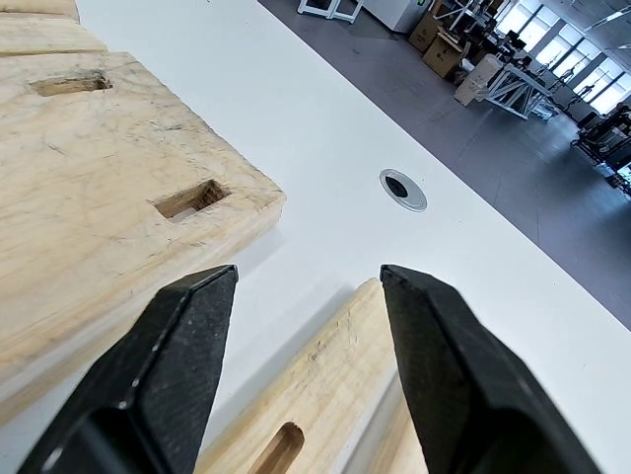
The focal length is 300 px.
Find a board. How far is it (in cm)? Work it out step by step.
Location: (297, 429)
Edge pixels: (282, 372), (349, 436)
Size in pixels = sqrt((349 - 282)^2 + (436 - 372)^2) = 93 px
True size: about 3.8 cm
Distance = focal length * true size / size in pixels = 300 * 3.8 / 93 = 12.3 cm
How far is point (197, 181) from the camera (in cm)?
15.5
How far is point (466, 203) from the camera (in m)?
0.36
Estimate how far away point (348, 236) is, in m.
0.23
